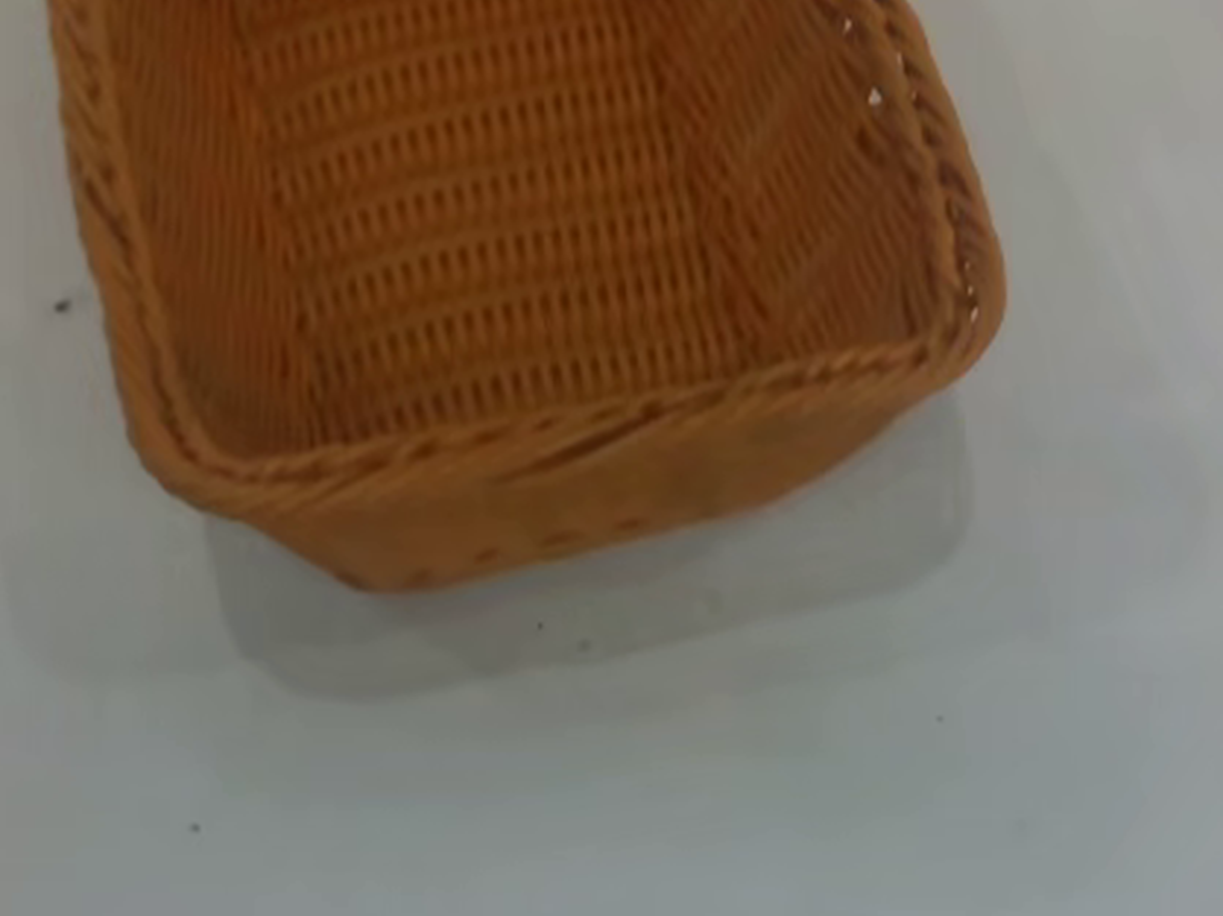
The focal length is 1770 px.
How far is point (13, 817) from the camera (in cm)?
45.8
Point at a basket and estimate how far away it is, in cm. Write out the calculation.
Pixel: (574, 466)
Edges: (92, 273), (1002, 273)
Apparent size = 1002 - 92 = 910 px
Physical size ≈ 20.6 cm
Distance from the camera = focal length × physical size / apparent size = 1770 × 20.6 / 910 = 40.1 cm
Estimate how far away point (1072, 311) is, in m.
0.504
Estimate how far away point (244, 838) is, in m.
0.453
